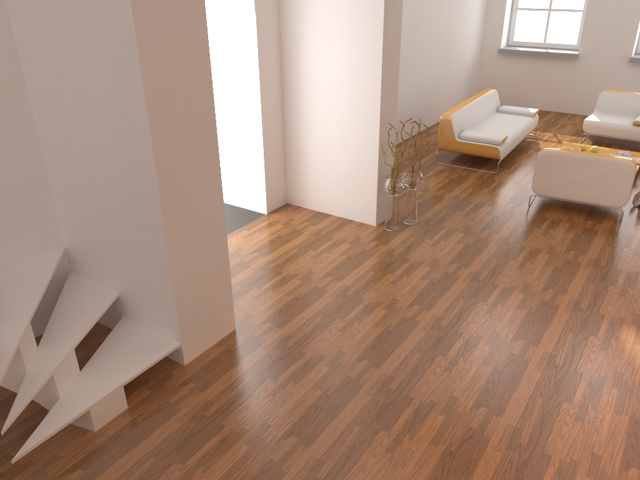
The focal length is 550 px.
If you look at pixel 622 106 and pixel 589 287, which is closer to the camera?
pixel 589 287

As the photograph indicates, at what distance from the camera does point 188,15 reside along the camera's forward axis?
2.99 meters

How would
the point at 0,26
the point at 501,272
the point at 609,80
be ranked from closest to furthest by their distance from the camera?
the point at 0,26 → the point at 501,272 → the point at 609,80

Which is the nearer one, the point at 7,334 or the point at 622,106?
the point at 7,334

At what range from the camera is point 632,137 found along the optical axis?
7610 mm

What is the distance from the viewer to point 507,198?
20.4 feet

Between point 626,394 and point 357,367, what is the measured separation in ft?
5.40

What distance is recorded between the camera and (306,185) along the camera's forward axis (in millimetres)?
5896

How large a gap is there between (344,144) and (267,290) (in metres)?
1.76

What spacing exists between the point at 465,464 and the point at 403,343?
3.48 ft

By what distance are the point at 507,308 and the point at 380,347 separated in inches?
44.0

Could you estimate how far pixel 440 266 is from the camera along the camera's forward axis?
482 centimetres

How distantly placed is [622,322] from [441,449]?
1.94 m

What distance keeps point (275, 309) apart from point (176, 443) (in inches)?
54.9

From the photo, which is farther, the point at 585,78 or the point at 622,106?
the point at 585,78

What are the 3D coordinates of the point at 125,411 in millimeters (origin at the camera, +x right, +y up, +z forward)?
(-1149, -1016, 3282)

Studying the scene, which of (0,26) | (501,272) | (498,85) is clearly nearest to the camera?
(0,26)

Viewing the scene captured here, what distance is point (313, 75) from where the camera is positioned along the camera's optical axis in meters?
5.33

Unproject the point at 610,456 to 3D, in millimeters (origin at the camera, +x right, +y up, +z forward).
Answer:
(1547, -1152, 2948)

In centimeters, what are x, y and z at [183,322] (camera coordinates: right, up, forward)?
(-87, -53, 354)

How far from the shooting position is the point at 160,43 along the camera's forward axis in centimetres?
288

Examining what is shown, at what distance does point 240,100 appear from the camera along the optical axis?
5504 millimetres

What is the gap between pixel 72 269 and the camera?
4032mm
